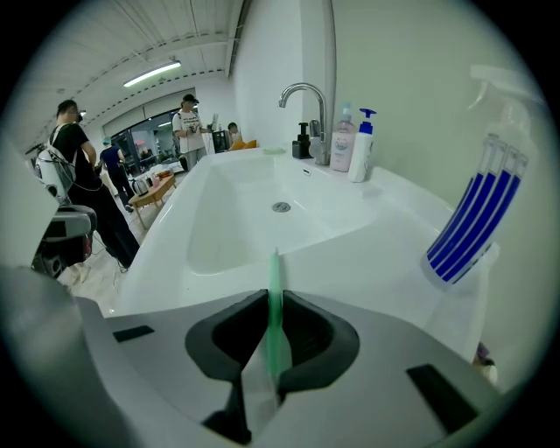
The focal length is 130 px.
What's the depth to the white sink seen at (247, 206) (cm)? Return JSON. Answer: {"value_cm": 49.0}
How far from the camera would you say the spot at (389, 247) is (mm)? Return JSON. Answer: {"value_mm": 151}
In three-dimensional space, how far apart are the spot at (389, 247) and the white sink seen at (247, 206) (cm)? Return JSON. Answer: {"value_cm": 44.7}
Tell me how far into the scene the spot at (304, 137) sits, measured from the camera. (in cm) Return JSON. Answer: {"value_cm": 44.9}
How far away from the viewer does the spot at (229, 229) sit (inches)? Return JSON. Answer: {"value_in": 15.2}
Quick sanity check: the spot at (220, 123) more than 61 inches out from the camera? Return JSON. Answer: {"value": true}
